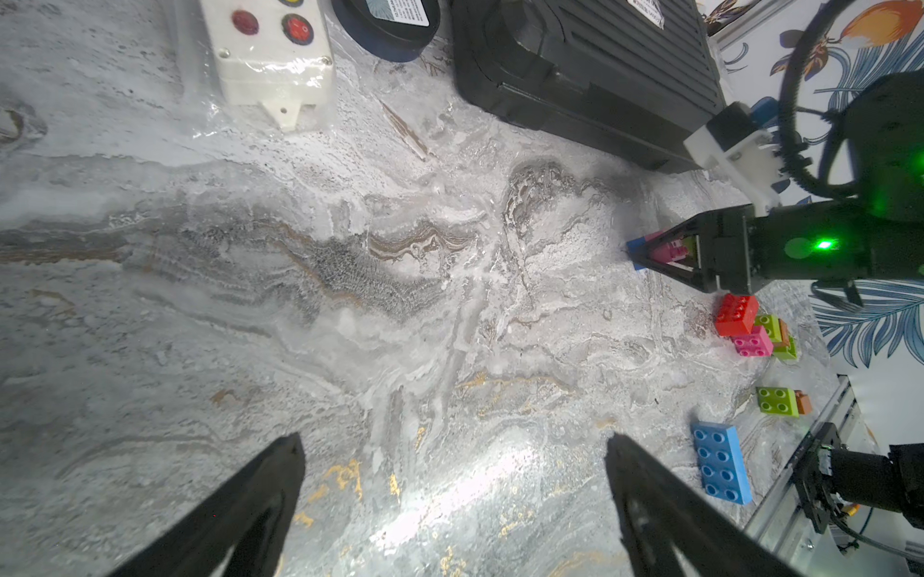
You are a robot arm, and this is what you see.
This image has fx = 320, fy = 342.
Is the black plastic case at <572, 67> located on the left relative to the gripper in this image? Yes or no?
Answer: no
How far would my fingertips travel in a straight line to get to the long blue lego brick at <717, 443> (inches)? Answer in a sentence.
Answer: I estimate 14.2 in.
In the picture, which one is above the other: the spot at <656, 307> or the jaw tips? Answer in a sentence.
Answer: In the picture, the spot at <656, 307> is above the jaw tips.
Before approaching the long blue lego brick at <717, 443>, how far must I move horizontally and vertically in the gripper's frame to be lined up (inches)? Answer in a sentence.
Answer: Move the gripper 10.2 in to the right and 7.8 in down.
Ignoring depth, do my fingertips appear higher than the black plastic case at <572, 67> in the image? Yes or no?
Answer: No.
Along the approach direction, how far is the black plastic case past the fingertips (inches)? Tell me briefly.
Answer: About 8.6 in.
